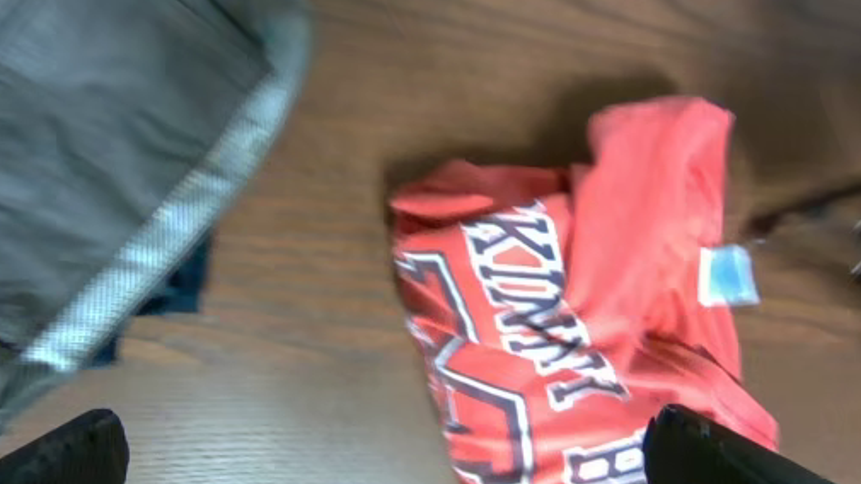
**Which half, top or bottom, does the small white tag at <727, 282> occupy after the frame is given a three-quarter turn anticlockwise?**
bottom

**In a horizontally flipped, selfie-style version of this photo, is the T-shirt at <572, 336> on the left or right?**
left

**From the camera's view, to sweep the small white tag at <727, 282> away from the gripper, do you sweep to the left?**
no

